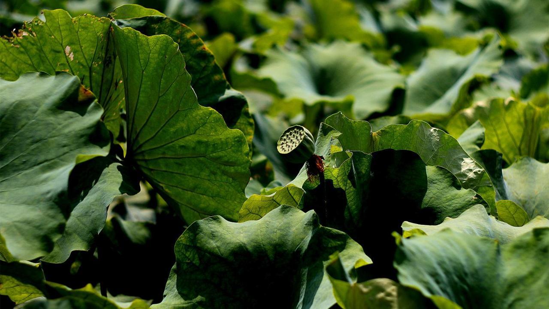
far object the surface at <158, 229> vs the large green lotus leaf at <179, 131> = surface at <158, 229>
the lotus seed pod at <296, 144> vs the surface at <135, 120> nearer camera = lotus seed pod at <296, 144>
camera-to-surface at <325, 187> distance (feet) = 4.9
camera-to-surface at <197, 160> distance (feet) = 5.4
